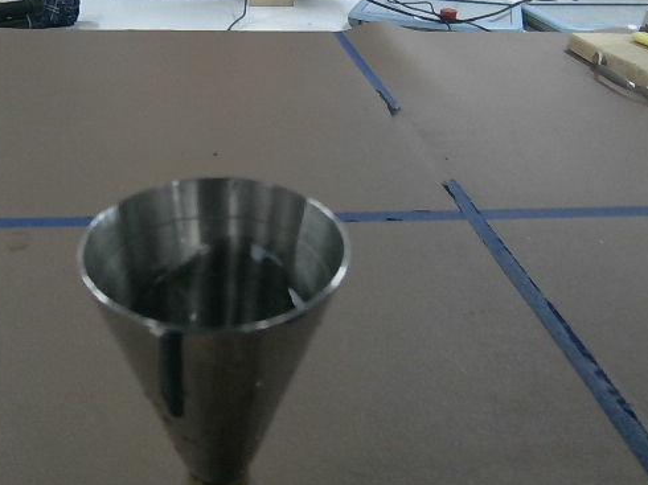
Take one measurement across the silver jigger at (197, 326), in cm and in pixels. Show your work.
Real size ≈ 4.0 cm
Edges: (84, 279), (295, 367)
Apparent size = √((295 − 84)² + (367 − 279)²) = 229 px
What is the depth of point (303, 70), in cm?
57.2
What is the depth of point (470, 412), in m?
0.225
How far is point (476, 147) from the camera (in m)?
0.430
